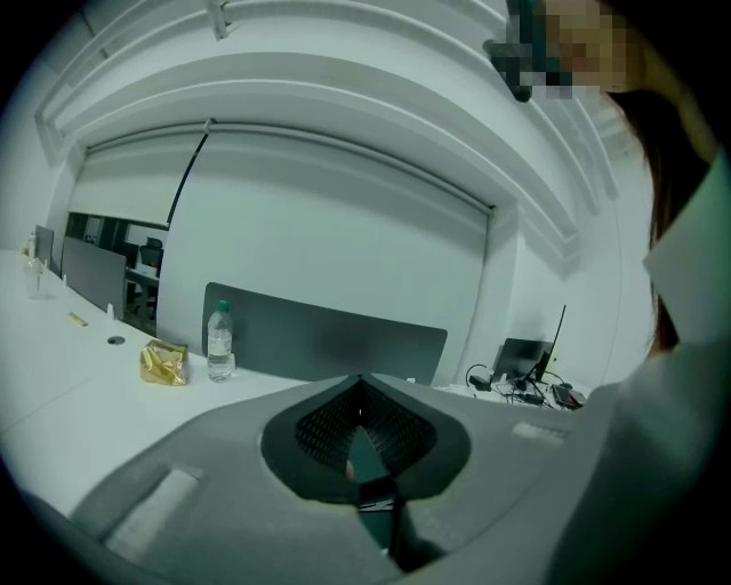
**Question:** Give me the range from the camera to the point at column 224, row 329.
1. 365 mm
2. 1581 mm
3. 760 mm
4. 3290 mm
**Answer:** 1.

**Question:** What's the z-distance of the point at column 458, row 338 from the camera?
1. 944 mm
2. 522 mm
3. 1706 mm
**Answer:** 1.

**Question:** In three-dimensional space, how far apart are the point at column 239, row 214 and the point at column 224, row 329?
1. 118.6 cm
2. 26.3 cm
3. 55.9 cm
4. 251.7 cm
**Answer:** 3.

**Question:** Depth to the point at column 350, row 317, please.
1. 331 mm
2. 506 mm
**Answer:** 2.

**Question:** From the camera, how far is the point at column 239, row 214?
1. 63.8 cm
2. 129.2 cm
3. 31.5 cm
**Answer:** 1.

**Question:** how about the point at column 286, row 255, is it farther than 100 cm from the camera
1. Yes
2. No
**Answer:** 2.

